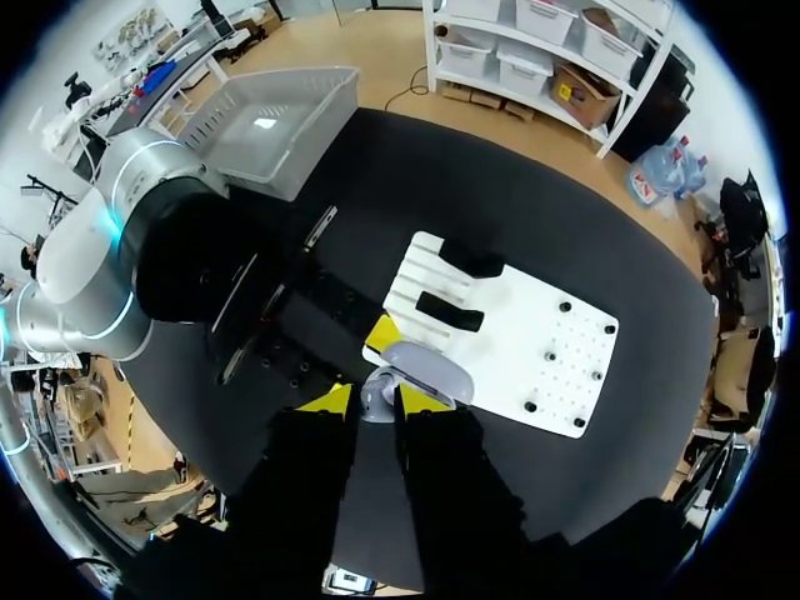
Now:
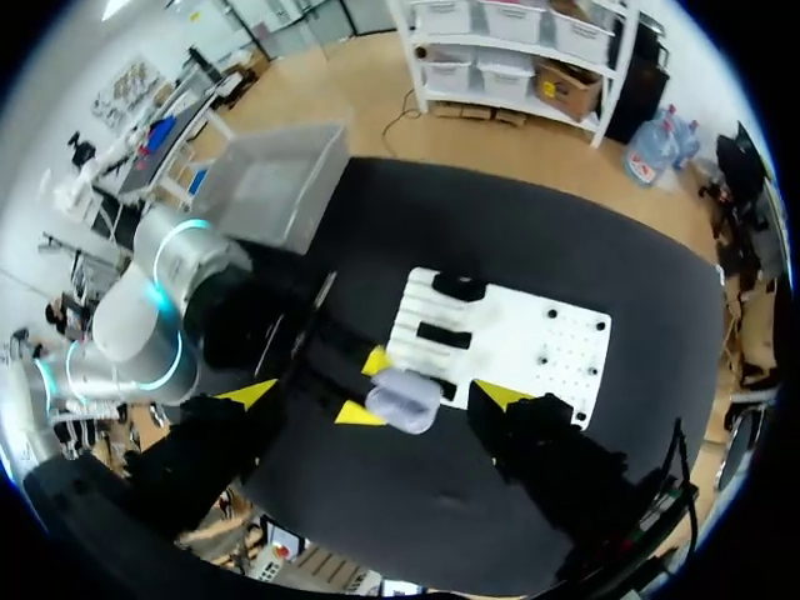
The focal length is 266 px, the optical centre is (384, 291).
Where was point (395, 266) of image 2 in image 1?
[397, 227]
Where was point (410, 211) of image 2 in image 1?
[419, 171]
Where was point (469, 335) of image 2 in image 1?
[481, 315]
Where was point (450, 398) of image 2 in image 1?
hidden
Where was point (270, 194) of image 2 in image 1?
[262, 137]
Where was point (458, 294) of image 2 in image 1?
[466, 267]
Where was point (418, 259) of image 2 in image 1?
[422, 223]
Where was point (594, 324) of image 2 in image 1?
[603, 326]
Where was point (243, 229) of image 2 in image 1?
[227, 166]
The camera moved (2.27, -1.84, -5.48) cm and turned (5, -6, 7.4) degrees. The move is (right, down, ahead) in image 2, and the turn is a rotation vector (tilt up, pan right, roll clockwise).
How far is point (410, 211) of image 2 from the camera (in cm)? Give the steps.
Same point in image 1: (419, 171)
Lens distortion: too large to triangulate
Depth by eye ≈ 38.9 cm
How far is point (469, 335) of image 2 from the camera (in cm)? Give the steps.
Same point in image 1: (481, 315)
Lens distortion: small
With the camera's turn undone = (481, 315) rotated by (-5, 6, -7.4) degrees = (519, 325)
Shift in x = 519 - 469 = 50 px
Pixels from centre = 519 - 384 = 135 px
Depth = (focal length * move right - pixels from centre * move ahead) / shift = (266 * 2.27 - 135 * (-5.48)) / 50 = (603.82 - (-739.8)) / 50 = 1343.62 / 50 = 26.9 cm
